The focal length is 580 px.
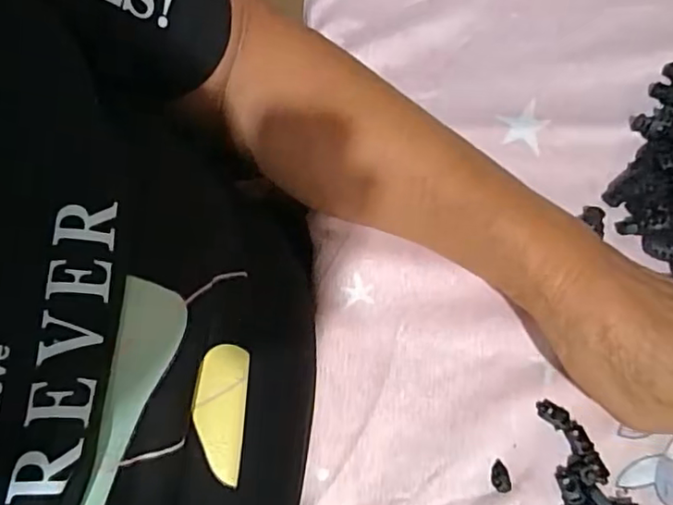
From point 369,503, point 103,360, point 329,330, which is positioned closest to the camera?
point 103,360

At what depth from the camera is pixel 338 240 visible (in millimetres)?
333

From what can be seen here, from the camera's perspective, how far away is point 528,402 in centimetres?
30.8

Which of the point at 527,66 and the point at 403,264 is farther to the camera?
the point at 527,66

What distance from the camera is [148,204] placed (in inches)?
12.01

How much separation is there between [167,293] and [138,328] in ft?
0.058

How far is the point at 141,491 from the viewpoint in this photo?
298 mm

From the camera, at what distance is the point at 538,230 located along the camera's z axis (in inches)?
10.82

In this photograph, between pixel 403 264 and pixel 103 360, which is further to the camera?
pixel 403 264

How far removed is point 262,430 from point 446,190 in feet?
0.540

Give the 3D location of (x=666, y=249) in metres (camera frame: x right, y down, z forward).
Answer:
(0.188, -0.002, 0.332)

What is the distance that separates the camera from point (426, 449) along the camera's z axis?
0.297 metres

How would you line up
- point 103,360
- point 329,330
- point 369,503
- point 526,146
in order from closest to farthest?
point 103,360
point 369,503
point 329,330
point 526,146

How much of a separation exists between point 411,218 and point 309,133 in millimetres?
68

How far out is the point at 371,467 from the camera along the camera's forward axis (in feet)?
0.962

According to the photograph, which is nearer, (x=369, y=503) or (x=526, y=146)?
(x=369, y=503)

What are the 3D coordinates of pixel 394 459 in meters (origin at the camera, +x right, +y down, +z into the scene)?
(0.029, 0.105, 0.295)

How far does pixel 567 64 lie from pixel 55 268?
1.122ft

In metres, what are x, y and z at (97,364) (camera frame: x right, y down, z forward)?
(-0.074, 0.035, 0.180)

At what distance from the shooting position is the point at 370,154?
292mm

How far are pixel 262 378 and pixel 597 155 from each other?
245 millimetres

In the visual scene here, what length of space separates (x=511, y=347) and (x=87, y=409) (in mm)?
223

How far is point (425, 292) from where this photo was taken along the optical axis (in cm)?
32.7
